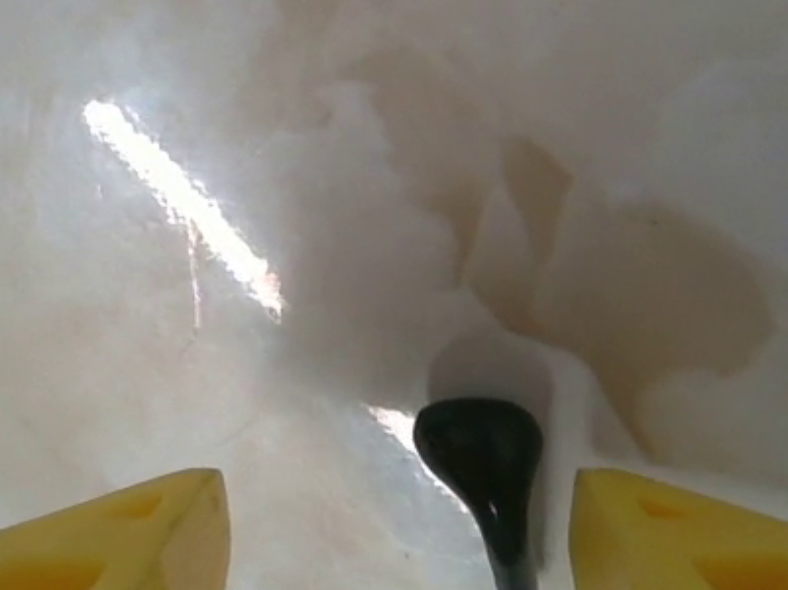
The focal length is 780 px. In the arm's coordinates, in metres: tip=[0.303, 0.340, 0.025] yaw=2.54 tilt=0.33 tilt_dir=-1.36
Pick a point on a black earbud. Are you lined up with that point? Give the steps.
Black earbud: at (482, 467)
Where the gripper would land: (417, 464)
Offset right in the picture ≈ 0.009 m
Offset up in the picture ≈ 0.003 m
Picture right, in the arm's axes = (cos(yaw), sin(yaw)) = (cos(2.54), sin(2.54)) = (-0.824, 0.566)
Picture up, in the arm's axes = (-sin(yaw), cos(yaw)) = (-0.566, -0.824)
Move = offset right × picture right + offset up × picture up = 0.009 × (-0.824, 0.566) + 0.003 × (-0.566, -0.824) = (-0.009, 0.003) m
Target = tip + move = (0.303, 0.340) + (-0.009, 0.003) = (0.294, 0.343) m
Distance to move = √((-0.009)² + 0.003²) = 0.009 m
Lined up (within 0.02 m)? 0.009 < 0.02, so yes
